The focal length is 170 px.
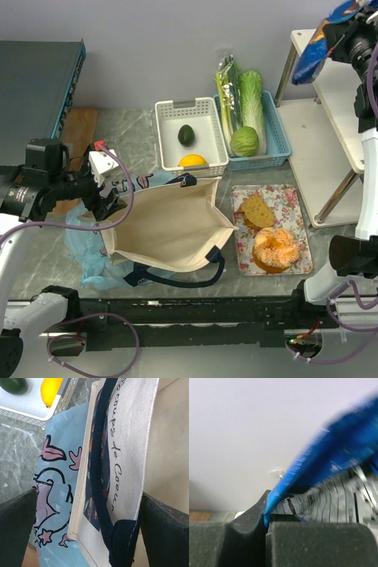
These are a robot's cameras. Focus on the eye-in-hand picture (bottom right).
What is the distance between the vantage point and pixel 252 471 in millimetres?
612

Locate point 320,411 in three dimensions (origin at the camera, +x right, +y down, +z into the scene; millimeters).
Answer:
(89, -145, 412)

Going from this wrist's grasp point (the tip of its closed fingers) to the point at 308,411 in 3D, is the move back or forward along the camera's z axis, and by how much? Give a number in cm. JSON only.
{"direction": "forward", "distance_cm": 26.7}

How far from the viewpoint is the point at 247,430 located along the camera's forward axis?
0.49m

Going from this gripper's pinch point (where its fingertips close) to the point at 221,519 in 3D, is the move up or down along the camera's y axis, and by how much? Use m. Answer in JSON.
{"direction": "down", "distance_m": 0.220}

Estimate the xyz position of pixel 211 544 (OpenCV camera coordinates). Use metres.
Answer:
(-0.013, 0.013, 0.030)

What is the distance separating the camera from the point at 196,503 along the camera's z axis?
2.856 ft

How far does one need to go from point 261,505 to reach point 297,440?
1.301ft

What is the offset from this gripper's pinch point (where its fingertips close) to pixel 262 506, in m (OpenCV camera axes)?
(-0.003, 0.002, -0.048)

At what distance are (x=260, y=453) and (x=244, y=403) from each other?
0.16 meters

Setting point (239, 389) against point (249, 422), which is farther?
point (249, 422)

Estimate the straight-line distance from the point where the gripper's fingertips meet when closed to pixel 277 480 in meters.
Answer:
0.47

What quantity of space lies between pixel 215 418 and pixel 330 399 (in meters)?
0.31

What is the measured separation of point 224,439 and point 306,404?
0.889 ft

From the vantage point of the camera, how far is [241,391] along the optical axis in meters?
0.41

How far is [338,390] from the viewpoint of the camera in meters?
0.37

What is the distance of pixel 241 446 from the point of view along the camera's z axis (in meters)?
0.53

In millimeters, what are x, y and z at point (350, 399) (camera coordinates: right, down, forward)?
(148, -162, 381)

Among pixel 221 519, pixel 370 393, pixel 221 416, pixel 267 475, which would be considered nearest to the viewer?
pixel 370 393

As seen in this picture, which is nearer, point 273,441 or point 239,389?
point 239,389

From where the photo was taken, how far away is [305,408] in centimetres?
41.3

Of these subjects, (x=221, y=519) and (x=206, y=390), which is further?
(x=221, y=519)

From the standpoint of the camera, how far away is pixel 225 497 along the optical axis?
2.554 feet

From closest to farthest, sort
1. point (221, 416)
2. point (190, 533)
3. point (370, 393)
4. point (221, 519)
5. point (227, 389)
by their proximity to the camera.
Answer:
point (190, 533)
point (370, 393)
point (227, 389)
point (221, 416)
point (221, 519)

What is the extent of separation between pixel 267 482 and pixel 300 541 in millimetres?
615

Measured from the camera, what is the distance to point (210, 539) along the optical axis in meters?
0.03

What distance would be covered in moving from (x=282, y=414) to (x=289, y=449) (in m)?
0.11
